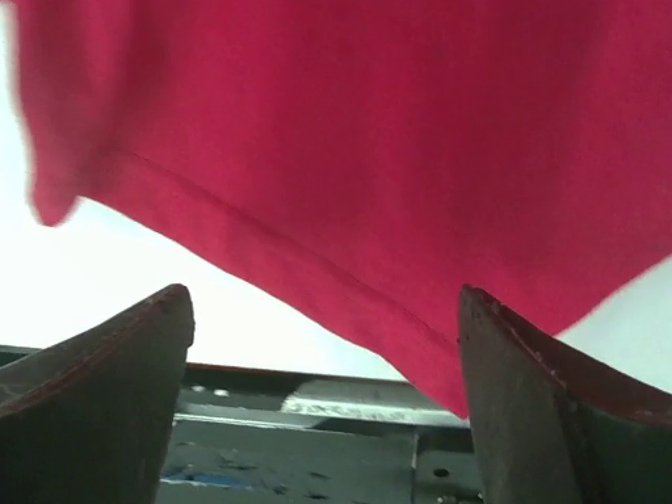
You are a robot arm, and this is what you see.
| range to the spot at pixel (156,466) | 12 cm |
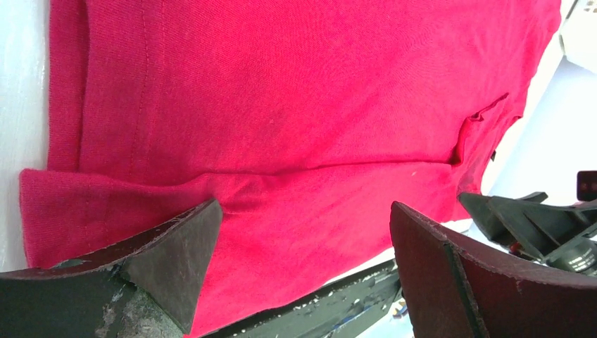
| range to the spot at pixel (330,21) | 15 cm |
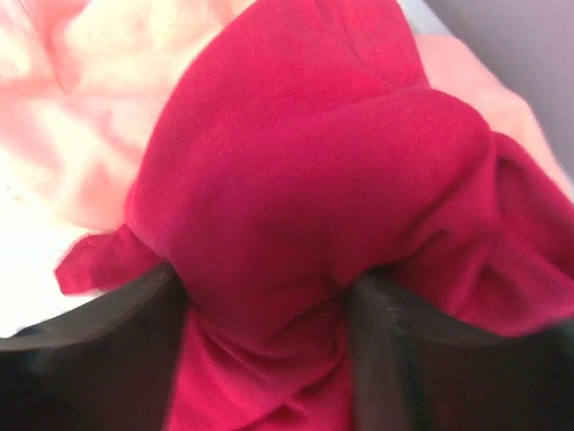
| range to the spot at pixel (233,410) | 12 cm |
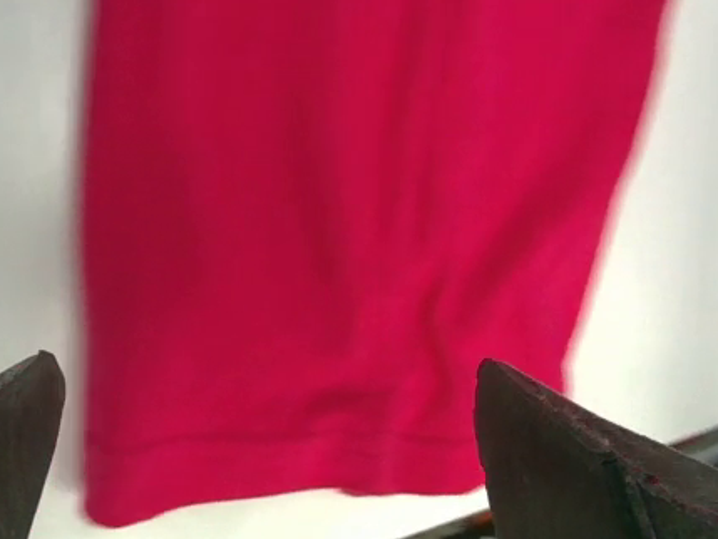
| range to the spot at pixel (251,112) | 21 cm |
